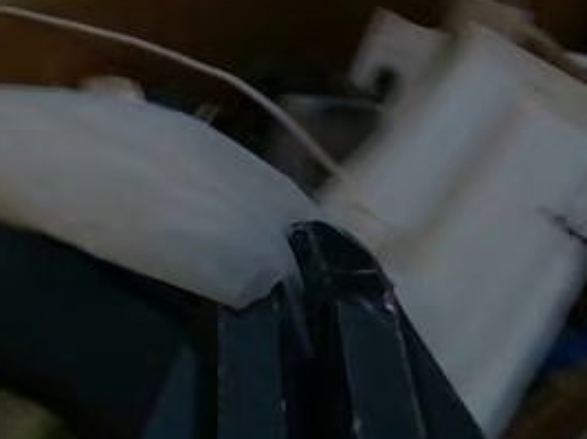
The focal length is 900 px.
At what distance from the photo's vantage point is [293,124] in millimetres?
417

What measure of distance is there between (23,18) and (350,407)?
428 millimetres

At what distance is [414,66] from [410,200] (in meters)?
0.13

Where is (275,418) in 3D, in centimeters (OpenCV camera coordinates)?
(-0.2, 1.6, 7.5)

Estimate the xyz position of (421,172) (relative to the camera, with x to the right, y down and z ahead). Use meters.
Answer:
(0.057, -0.022, 0.407)

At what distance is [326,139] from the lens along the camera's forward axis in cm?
41.9

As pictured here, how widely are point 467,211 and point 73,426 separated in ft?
0.63

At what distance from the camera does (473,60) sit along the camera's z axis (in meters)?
0.44

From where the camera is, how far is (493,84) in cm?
43.9

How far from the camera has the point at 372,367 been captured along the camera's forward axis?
80 millimetres

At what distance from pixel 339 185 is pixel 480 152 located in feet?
0.24

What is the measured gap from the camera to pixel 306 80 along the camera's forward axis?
1.704 feet

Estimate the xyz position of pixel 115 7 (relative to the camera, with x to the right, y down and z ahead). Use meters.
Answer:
(-0.100, -0.119, 0.491)

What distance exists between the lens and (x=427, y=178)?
16.03 inches

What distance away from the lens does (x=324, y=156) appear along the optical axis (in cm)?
40.3

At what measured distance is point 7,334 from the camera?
0.35 meters
